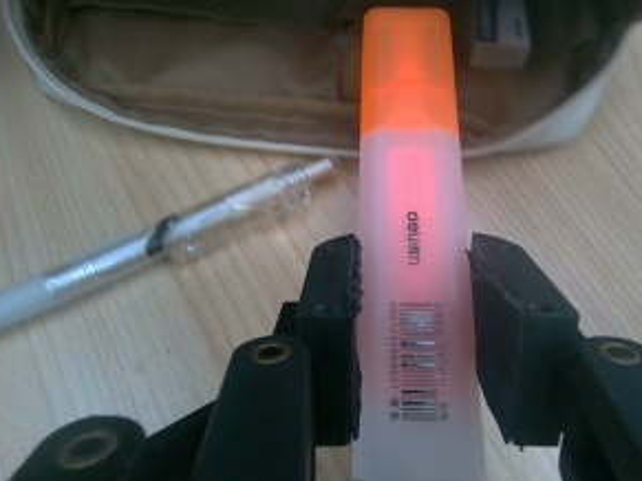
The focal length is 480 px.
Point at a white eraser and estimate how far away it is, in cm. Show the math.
Position in the image: (501, 34)
Opposite edges: (475, 25), (528, 25)
Apparent size = 528 - 475 = 53 px
True size ~ 1.7 cm
Distance from the camera = focal length * true size / apparent size = 480 * 1.7 / 53 = 15.4 cm
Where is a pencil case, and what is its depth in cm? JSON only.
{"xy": [237, 82], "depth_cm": 17.0}
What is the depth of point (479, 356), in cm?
8.0
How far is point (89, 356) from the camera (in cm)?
14.5
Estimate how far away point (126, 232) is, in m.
0.160
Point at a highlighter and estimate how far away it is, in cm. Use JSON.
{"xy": [409, 248], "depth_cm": 8.5}
